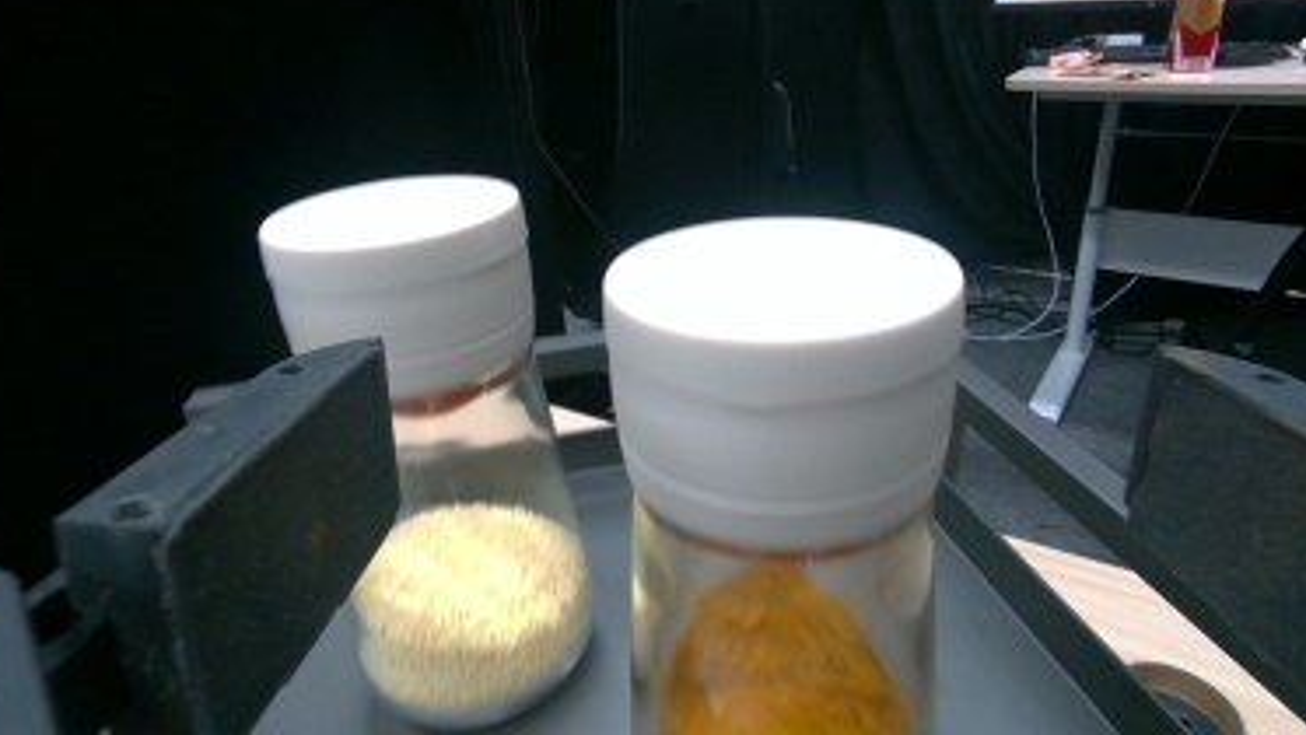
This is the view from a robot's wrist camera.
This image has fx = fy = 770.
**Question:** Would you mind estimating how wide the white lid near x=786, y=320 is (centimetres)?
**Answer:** About 5.0 centimetres

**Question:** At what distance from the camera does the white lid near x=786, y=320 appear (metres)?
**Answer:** About 0.104 metres

